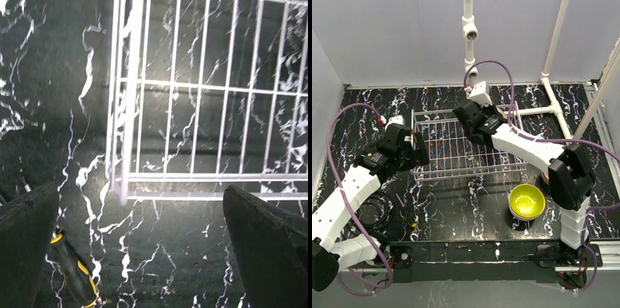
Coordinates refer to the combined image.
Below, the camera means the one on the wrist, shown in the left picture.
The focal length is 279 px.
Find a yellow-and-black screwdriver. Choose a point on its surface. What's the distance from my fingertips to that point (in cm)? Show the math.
Where the fingertips would meet: at (140, 189), depth ≈ 14.9 cm
Yellow-and-black screwdriver: at (73, 272), depth ≈ 28.8 cm
Forward = object depth − fingertip depth = 28.8 − 14.9 = 13.9 cm
Right of the fingertips ≈ -7.2 cm
Down from the fingertips ≈ 10.3 cm
Total distance = √(forward² + right² + down²) = √(13.9² + (-7.2)² + 10.3²) = 18.7 cm
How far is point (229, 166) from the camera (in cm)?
32.3
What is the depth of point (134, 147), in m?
0.298
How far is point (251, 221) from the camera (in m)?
0.112
